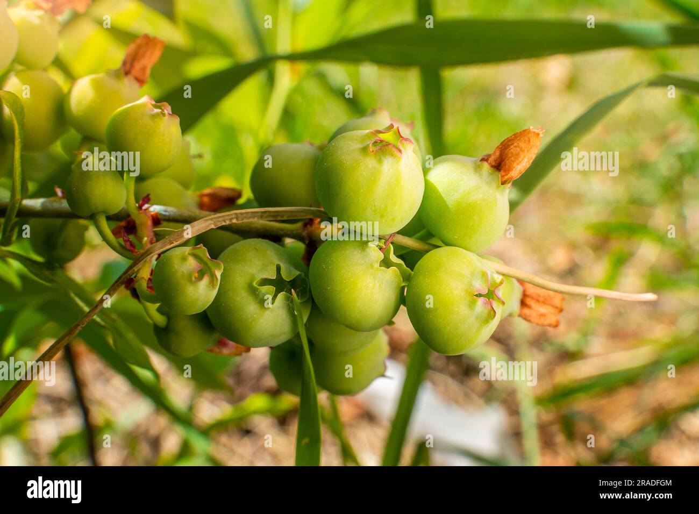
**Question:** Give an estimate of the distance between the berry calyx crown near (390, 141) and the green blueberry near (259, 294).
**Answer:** 2.1 centimetres

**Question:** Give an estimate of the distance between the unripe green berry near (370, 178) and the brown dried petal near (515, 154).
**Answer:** 1.7 centimetres

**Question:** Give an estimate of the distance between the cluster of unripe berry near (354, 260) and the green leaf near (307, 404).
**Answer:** 1.9 centimetres

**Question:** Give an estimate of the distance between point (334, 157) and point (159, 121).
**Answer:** 2.0 centimetres

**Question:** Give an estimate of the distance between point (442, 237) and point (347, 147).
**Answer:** 1.5 centimetres

